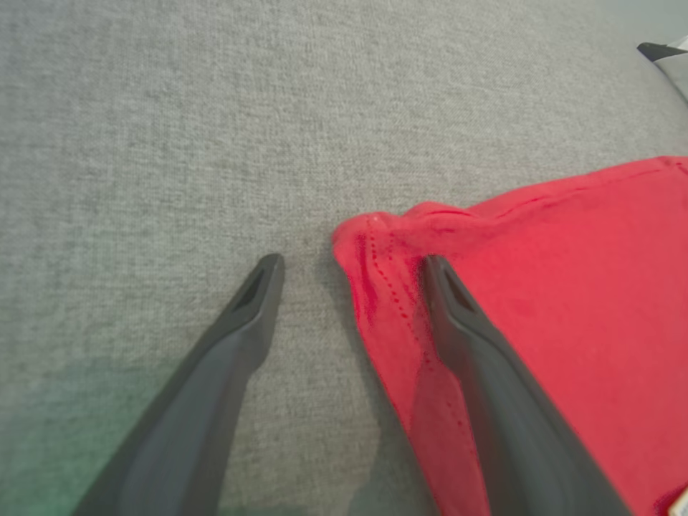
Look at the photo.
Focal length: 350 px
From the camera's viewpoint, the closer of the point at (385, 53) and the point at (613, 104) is the point at (385, 53).
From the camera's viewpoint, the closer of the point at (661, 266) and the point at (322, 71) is the point at (322, 71).
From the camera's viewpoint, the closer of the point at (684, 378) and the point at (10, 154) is the point at (10, 154).
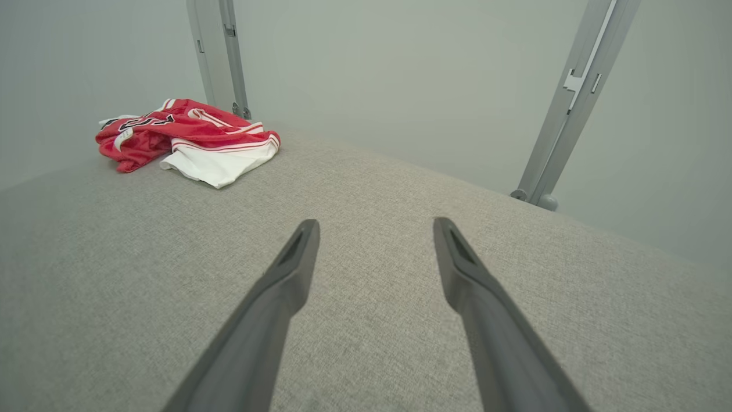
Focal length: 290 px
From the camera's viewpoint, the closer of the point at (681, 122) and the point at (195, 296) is the point at (195, 296).
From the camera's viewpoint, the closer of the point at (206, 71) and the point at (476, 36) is the point at (476, 36).
